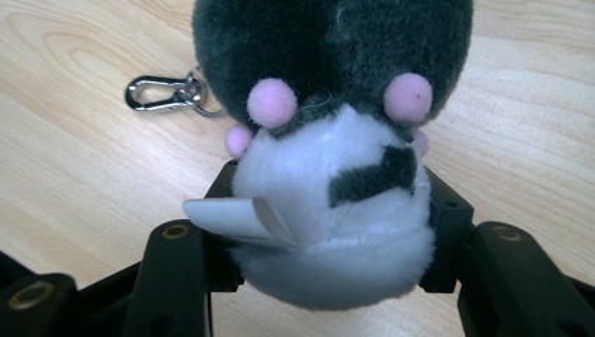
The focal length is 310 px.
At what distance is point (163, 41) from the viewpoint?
186 mm

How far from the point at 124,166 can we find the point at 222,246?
144 mm

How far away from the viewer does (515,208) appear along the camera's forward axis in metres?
0.16

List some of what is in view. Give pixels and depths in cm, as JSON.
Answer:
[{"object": "white label", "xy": [235, 218], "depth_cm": 6.7}]

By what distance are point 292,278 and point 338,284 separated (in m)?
0.01

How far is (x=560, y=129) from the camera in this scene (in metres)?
0.16

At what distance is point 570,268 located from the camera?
0.529 feet

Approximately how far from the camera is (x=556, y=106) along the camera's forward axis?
16.1 centimetres

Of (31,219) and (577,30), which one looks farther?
(31,219)

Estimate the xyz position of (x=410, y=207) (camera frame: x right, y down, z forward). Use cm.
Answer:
(2.7, 0.9, 7.2)

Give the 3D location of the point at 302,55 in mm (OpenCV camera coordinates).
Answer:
(1, -24, 65)

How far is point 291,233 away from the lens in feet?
0.22

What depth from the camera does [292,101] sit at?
0.221 feet

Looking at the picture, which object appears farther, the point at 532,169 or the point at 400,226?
the point at 532,169

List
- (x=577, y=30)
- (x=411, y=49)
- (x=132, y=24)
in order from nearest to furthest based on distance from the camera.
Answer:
(x=411, y=49)
(x=577, y=30)
(x=132, y=24)

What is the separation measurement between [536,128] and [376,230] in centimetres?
14.9

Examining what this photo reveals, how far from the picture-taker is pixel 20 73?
198 millimetres

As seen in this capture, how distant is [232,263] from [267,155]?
31 millimetres
